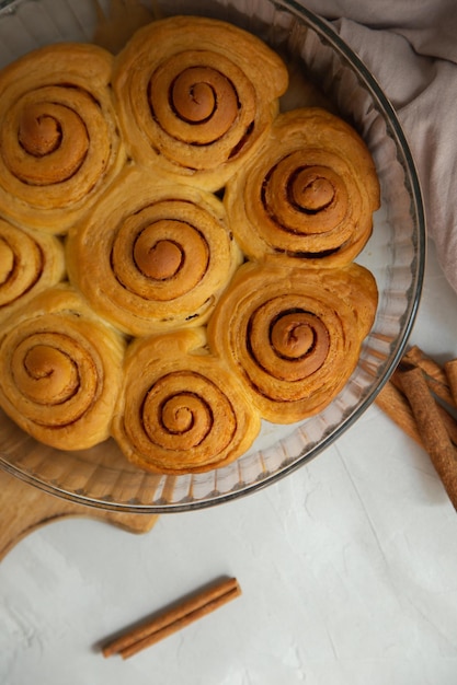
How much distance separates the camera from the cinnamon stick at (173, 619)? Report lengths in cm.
Approximately 58.9 cm
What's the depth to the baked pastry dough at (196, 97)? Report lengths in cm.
Approximately 46.3 cm
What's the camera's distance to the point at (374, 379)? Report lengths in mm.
Approximately 519 mm
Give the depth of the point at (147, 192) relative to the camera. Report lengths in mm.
Approximately 482 mm
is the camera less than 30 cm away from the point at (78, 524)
No
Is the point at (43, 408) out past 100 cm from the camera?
No
